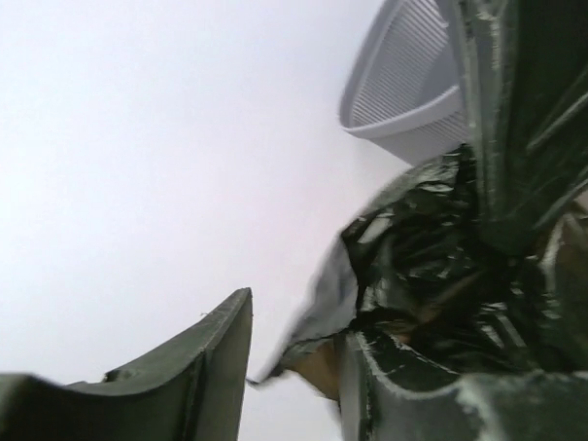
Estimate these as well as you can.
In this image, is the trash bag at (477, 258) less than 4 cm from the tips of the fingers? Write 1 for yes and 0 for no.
0
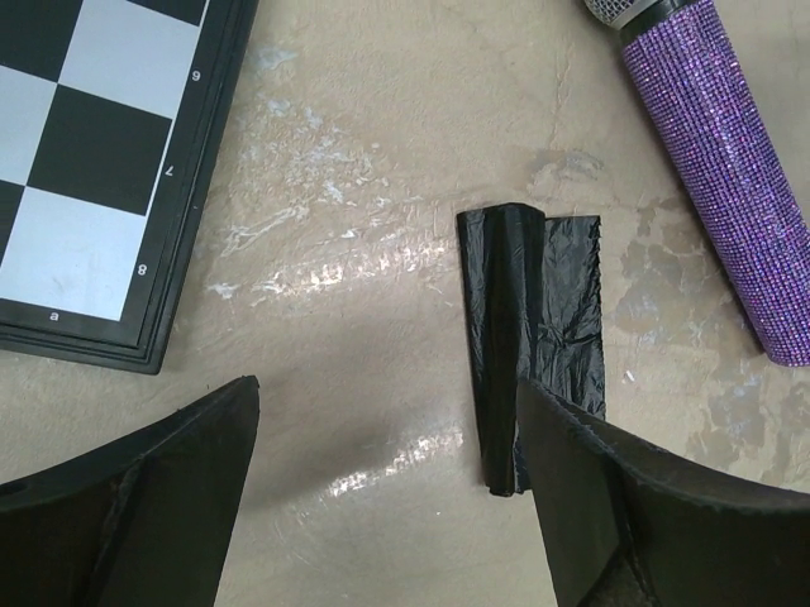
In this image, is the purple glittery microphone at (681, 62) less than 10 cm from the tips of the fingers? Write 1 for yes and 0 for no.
0
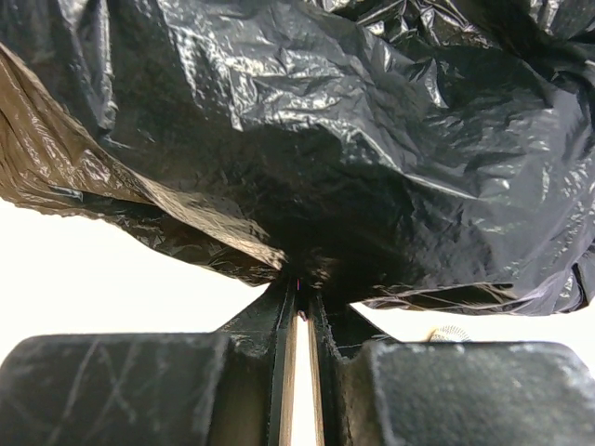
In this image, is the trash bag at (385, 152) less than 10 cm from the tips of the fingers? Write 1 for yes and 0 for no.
1
